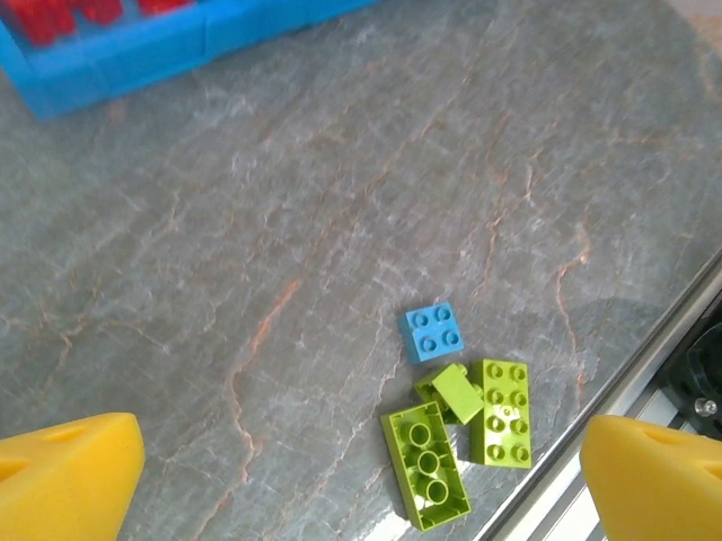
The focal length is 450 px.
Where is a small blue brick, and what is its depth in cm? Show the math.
Position in the image: (433, 333)
Edge pixels: (402, 341), (457, 323)
Size in pixels = sqrt((457 - 402)^2 + (341 - 323)^2) = 58 px
True size ≈ 3.7 cm
Depth = focal length * true size / size in pixels = 450 * 3.7 / 58 = 28.7 cm
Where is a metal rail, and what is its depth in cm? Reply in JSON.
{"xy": [632, 383], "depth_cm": 32.8}
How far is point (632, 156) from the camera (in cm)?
40.1
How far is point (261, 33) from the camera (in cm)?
30.8
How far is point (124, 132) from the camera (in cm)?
29.3
